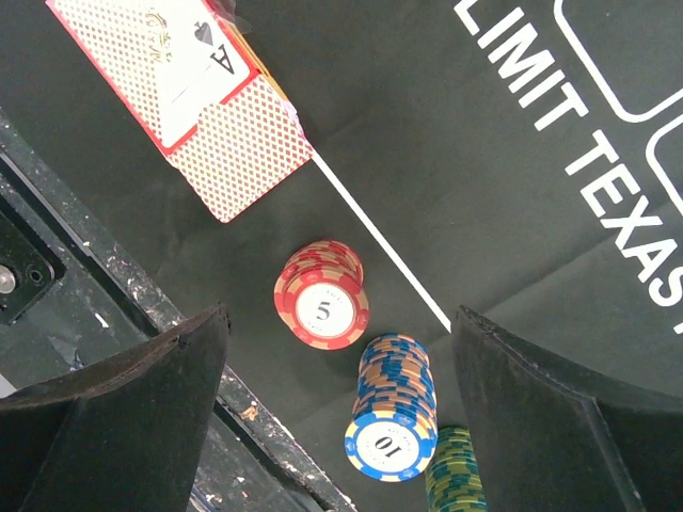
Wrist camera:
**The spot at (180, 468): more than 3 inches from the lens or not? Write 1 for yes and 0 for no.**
1

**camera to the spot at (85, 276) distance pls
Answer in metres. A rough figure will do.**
0.28 metres

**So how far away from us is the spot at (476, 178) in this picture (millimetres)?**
212 millimetres

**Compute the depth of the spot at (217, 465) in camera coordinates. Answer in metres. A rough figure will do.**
0.30 metres

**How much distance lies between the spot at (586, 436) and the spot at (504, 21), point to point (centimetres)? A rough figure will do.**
19 centimetres

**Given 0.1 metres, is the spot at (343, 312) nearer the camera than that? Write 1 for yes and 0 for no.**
0

